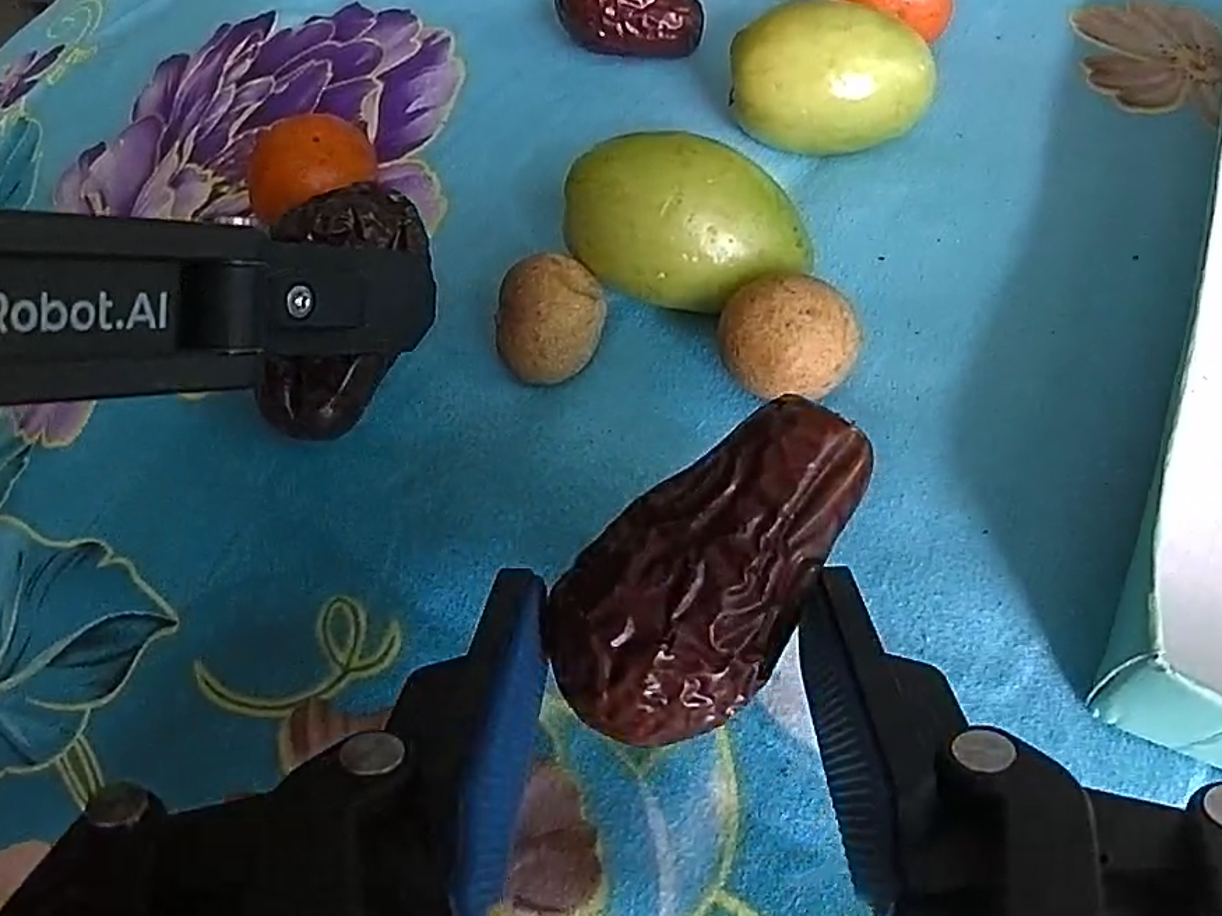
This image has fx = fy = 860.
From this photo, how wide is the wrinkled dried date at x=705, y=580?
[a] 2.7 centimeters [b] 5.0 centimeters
[a] 2.7 centimeters
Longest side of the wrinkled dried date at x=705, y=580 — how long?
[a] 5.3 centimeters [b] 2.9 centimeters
[a] 5.3 centimeters
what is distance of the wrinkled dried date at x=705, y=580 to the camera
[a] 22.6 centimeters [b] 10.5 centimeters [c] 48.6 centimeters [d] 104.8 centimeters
[b] 10.5 centimeters
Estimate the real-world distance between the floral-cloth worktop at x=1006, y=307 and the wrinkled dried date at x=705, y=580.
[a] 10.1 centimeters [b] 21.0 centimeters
[a] 10.1 centimeters
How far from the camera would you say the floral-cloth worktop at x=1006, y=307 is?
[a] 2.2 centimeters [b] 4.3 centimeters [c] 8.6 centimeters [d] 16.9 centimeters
[d] 16.9 centimeters
